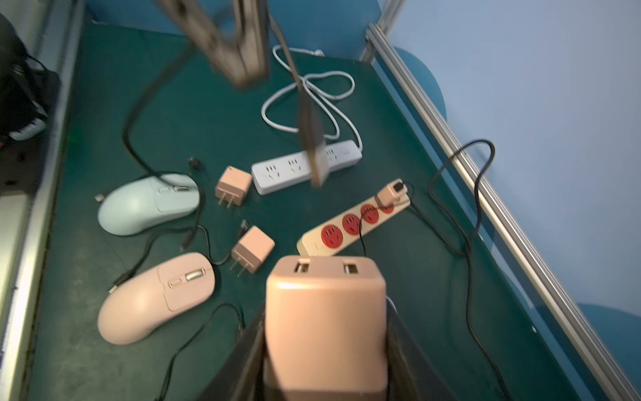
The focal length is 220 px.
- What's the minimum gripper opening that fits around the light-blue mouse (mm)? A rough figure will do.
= 63
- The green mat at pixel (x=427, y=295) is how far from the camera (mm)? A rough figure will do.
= 412
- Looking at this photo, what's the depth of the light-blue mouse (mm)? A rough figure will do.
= 287
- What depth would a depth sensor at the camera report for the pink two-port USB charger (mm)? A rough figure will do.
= 71
